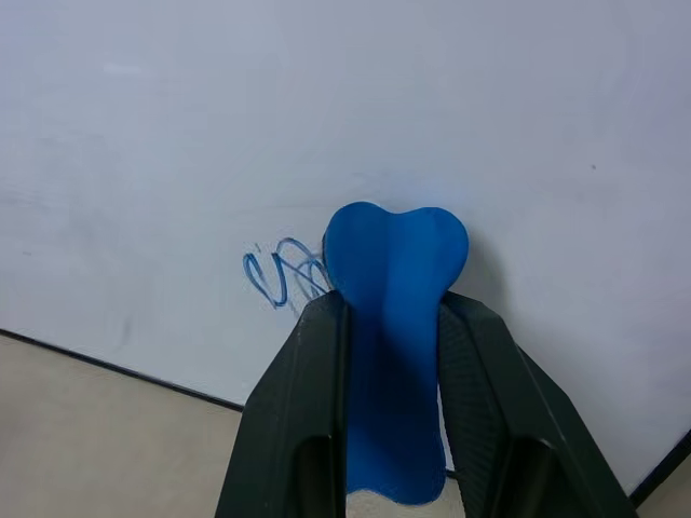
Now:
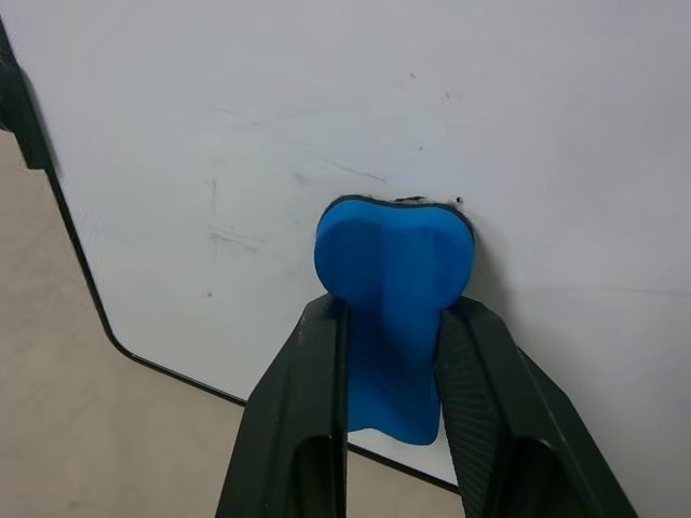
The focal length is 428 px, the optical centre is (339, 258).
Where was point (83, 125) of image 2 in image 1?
out of view
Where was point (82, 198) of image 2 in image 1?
out of view
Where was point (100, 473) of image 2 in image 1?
out of view
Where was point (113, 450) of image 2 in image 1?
out of view
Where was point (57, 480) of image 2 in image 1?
out of view
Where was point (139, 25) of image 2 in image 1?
out of view
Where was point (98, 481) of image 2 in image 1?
out of view
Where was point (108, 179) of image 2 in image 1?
out of view
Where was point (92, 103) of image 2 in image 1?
out of view
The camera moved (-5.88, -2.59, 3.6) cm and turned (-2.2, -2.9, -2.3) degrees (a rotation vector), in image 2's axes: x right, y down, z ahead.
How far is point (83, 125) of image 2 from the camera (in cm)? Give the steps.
Match in image 1: out of view, so can't triangulate
Estimated depth ≈ 10.9 cm
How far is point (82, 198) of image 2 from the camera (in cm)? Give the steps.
Match in image 1: out of view, so can't triangulate
Estimated depth ≈ 12.6 cm
